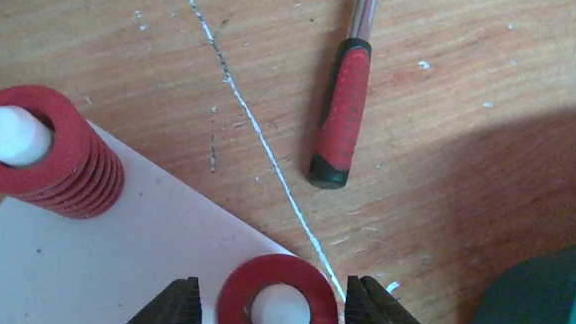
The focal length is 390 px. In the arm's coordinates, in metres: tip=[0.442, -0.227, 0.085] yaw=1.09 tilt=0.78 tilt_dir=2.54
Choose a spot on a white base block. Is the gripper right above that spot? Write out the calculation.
White base block: at (64, 284)
Spot straight below the gripper: (271, 294)
Error right in the image ~ -0.069 m
Error up in the image ~ 0.002 m
Image right, in the arm's axes = (cos(yaw), sin(yaw)) = (cos(1.09), sin(1.09)) = (0.462, 0.887)
Image up, in the arm's axes = (-sin(yaw), cos(yaw)) = (-0.887, 0.462)
Move = error right * image right + error up * image up = -0.069 * (0.462, 0.887) + 0.002 * (-0.887, 0.462) = (-0.034, -0.060) m
New position = tip + move = (0.442, -0.227) + (-0.034, -0.060) = (0.408, -0.287) m
Distance to move = sqrt((-0.034)**2 + (-0.060)**2) = 0.069 m
Lined up (within 0.02 m)? 0.069 >= 0.02, so no
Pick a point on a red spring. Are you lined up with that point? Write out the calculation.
Red spring: at (38, 159)
Spot straight below the gripper: (271, 294)
Error right in the image ~ -0.060 m
Error up in the image ~ 0.032 m
Image right, in the arm's axes = (cos(yaw), sin(yaw)) = (cos(1.09), sin(1.09)) = (0.462, 0.887)
Image up, in the arm's axes = (-sin(yaw), cos(yaw)) = (-0.887, 0.462)
Move = error right * image right + error up * image up = -0.060 * (0.462, 0.887) + 0.032 * (-0.887, 0.462) = (-0.056, -0.038) m
New position = tip + move = (0.442, -0.227) + (-0.056, -0.038) = (0.386, -0.265) m
Distance to move = sqrt((-0.056)**2 + (-0.038)**2) = 0.068 m
Lined up (within 0.02 m)? 0.068 >= 0.02, so no
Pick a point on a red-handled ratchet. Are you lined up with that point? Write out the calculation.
Red-handled ratchet: at (352, 84)
Spot straight below the gripper: (271, 294)
Error right in the image ~ 0.040 m
Error up in the image ~ 0.084 m
Image right, in the arm's axes = (cos(yaw), sin(yaw)) = (cos(1.09), sin(1.09)) = (0.462, 0.887)
Image up, in the arm's axes = (-sin(yaw), cos(yaw)) = (-0.887, 0.462)
Move = error right * image right + error up * image up = 0.040 * (0.462, 0.887) + 0.084 * (-0.887, 0.462) = (-0.056, 0.074) m
New position = tip + move = (0.442, -0.227) + (-0.056, 0.074) = (0.386, -0.153) m
Distance to move = sqrt((-0.056)**2 + 0.074**2) = 0.093 m
Lined up (within 0.02 m)? 0.093 >= 0.02, so no
